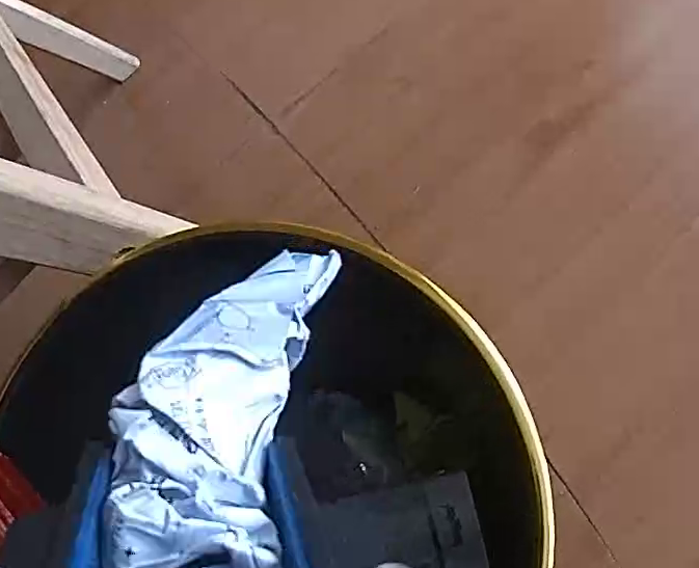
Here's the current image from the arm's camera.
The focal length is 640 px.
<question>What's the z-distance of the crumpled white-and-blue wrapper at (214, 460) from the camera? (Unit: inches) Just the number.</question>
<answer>4.2</answer>
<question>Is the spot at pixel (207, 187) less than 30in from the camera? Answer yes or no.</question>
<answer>Yes</answer>
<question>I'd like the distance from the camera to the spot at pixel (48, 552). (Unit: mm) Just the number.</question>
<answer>78</answer>
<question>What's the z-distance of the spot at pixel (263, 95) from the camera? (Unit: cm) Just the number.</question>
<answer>59.7</answer>
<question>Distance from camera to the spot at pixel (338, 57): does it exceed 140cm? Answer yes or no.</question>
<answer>No</answer>
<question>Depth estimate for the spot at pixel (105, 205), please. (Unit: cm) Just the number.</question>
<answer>29.8</answer>
